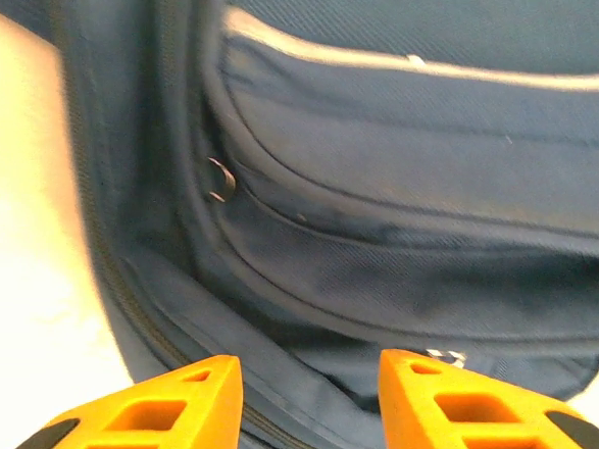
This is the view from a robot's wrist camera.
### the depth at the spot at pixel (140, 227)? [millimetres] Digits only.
148

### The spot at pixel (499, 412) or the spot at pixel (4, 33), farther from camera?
spot at pixel (4, 33)

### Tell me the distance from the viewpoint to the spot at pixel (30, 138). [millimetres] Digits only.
155

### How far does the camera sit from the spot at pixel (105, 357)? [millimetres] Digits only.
165

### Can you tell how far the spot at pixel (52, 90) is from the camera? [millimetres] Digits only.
160

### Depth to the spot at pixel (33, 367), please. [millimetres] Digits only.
152

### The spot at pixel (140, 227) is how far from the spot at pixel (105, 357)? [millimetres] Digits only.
61

